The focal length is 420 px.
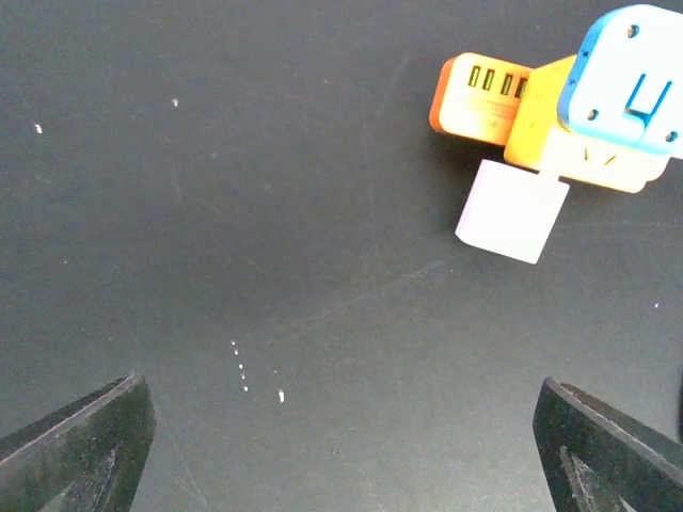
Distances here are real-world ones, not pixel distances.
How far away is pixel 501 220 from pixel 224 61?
0.222 metres

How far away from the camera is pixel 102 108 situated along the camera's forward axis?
0.914ft

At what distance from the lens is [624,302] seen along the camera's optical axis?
0.285 metres

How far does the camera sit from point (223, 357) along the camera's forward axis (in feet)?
0.795

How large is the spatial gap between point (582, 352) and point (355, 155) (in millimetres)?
199

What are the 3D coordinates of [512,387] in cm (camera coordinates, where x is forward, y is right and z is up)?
(25.9, 10.6, -8.0)

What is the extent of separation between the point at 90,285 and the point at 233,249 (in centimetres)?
8.5

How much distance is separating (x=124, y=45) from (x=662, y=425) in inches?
17.41

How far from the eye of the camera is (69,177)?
0.262m

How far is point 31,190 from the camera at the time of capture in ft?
0.841

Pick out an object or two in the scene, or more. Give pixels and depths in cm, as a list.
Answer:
- orange socket strip [479,96]: 25.9 cm
- yellow adapter [576,154]: 21.8 cm
- blue plug [631,75]: 19.1 cm

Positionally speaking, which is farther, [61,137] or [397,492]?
[61,137]

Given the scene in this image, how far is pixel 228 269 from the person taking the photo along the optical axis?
0.258 meters

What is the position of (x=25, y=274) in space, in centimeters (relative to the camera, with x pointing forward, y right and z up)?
(24.2, -18.5, -0.9)

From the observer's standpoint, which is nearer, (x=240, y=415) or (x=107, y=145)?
(x=240, y=415)

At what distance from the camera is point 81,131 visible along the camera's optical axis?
0.272 metres

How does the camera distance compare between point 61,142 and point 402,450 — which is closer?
point 402,450

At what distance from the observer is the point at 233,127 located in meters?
0.286
